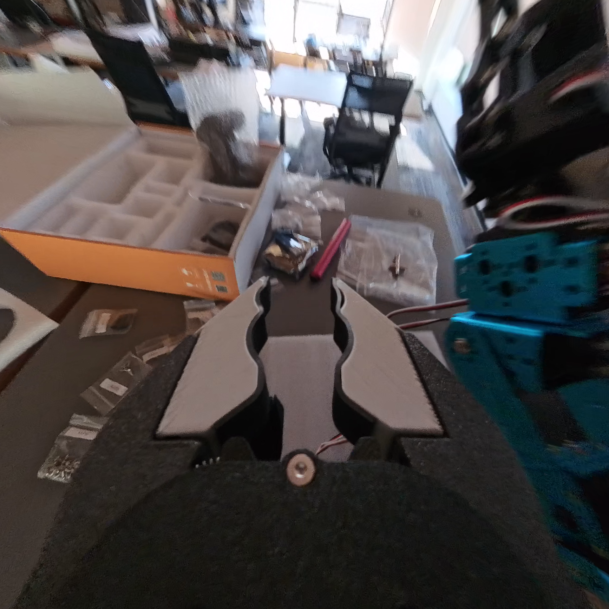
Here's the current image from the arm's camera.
Input: Could you figure out which of the spot at pixel (126, 242) and the spot at pixel (141, 6) is farther away?
Output: spot at pixel (141, 6)
Input: How distant is the spot at pixel (121, 330) from the spot at pixel (469, 313)? Measure in m. A rough figure will do. Number only.
Output: 0.38
Input: Need the farther of the spot at pixel (224, 36) and the spot at pixel (192, 160) from the camera.
Output: spot at pixel (224, 36)
Input: What's the distance from my viewpoint to the spot at pixel (21, 461)? Measure in m. A rough figure will do. Number only.
Output: 0.25
Input: I'd like the distance from the camera to the spot at pixel (469, 313). Measure in m. A rough figure will do. Number only.
Output: 0.13
